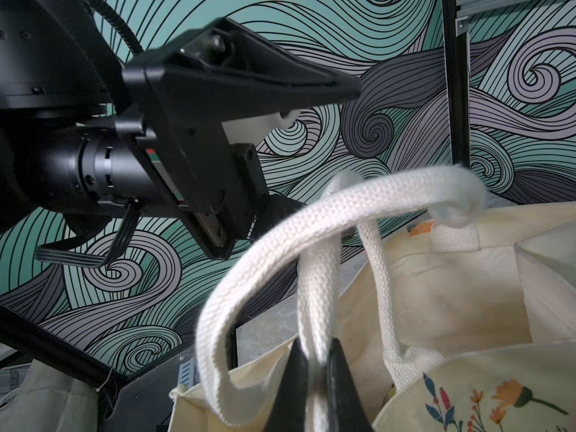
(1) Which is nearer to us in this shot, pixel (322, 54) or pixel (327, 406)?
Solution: pixel (327, 406)
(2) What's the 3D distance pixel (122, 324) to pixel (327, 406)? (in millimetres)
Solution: about 679 mm
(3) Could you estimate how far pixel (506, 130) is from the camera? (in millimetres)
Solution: about 477 mm
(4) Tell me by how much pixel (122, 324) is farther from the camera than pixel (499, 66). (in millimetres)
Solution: about 164 mm
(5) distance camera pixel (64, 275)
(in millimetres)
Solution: about 519 mm
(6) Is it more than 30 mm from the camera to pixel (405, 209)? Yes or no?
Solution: yes
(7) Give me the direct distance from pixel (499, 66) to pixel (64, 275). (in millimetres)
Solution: about 932 mm
